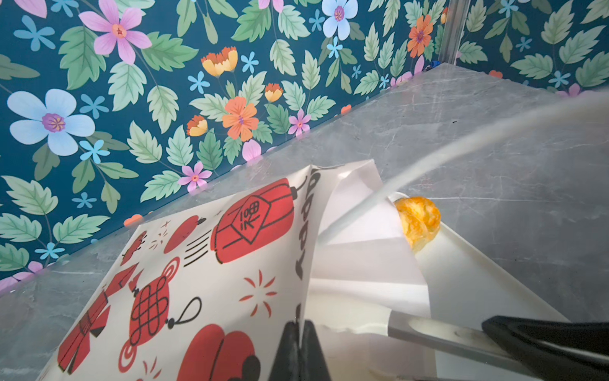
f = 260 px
* **shallower of the surface at (121,347) and the surface at (185,143):** The surface at (121,347)
* **d(the surface at (233,267), the surface at (189,168)):** 15.8 in
* **more distant: the surface at (233,267) or the surface at (189,168):** The surface at (189,168)
* **farther of the surface at (440,138) and the surface at (9,175):** The surface at (440,138)
